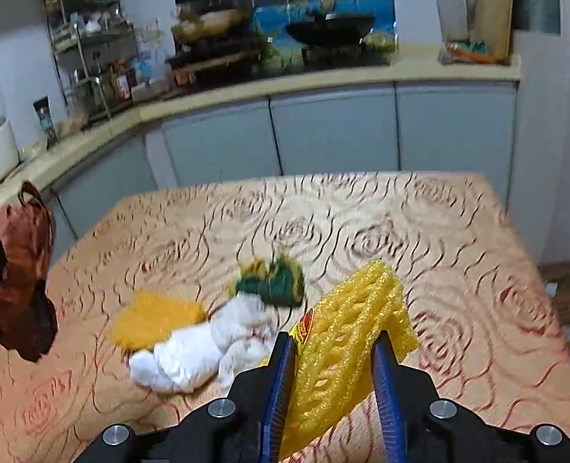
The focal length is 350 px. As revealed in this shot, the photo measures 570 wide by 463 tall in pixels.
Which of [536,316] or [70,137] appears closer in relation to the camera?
[536,316]

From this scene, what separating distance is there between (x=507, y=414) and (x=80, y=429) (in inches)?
13.10

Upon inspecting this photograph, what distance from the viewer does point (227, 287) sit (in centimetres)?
35.6

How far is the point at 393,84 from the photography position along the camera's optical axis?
3.003 ft

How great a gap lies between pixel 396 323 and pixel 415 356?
15.2cm

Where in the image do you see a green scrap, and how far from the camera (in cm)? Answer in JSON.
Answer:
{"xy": [273, 280], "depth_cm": 31.7}

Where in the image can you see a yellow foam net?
(348, 345)

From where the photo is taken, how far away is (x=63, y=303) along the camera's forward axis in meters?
0.40

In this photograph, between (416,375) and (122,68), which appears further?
(122,68)

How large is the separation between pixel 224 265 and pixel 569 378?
351 millimetres

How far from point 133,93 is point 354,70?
89.8 centimetres

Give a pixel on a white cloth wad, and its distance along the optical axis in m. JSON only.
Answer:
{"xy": [204, 351], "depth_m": 0.258}

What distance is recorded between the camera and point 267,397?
3.23 inches

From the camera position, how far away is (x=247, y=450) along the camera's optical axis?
0.07m

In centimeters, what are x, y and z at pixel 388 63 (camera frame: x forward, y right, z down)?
(95.9, 29.9, -51.9)

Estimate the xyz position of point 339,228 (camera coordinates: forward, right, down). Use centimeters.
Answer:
(40.9, 6.3, -0.4)

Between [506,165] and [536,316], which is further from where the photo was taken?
[506,165]

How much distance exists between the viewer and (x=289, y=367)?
0.10m

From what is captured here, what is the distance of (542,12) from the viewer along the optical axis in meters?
0.60

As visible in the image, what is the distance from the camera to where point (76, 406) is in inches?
9.91
